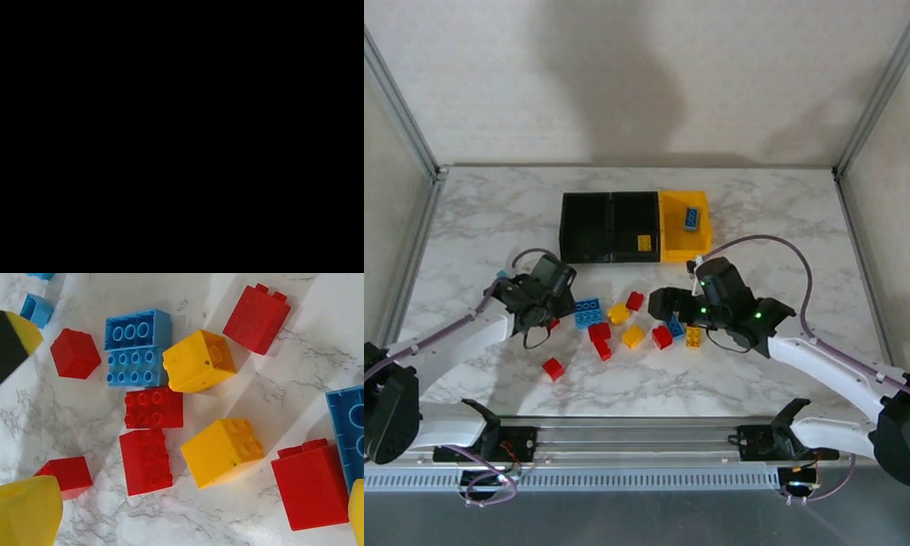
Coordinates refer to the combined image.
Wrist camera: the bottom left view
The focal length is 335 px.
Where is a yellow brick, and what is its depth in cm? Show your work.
Location: (222, 451)
Opposite edges: (188, 467), (254, 433)
Size in pixels = √((254 - 188)² + (467 - 433)²) = 74 px
True size ≈ 5.1 cm
Depth = focal length · true size / size in pixels = 335 · 5.1 / 74 = 23.1 cm
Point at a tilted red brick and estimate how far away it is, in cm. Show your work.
Location: (256, 318)
Opposite edges: (242, 346), (271, 292)
Size in pixels = √((271 - 242)² + (346 - 292)²) = 61 px
True size ≈ 4.0 cm
Depth = focal length · true size / size in pixels = 335 · 4.0 / 61 = 22.0 cm
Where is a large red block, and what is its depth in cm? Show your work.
Location: (311, 482)
Opposite edges: (301, 445), (322, 526)
Size in pixels = √((322 - 301)² + (526 - 445)²) = 84 px
True size ≈ 4.3 cm
Depth = focal length · true size / size in pixels = 335 · 4.3 / 84 = 17.1 cm
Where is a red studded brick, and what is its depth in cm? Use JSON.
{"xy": [145, 460], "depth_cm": 25.4}
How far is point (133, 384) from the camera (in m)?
0.282
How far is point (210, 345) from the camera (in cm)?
23.4
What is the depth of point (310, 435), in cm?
21.1
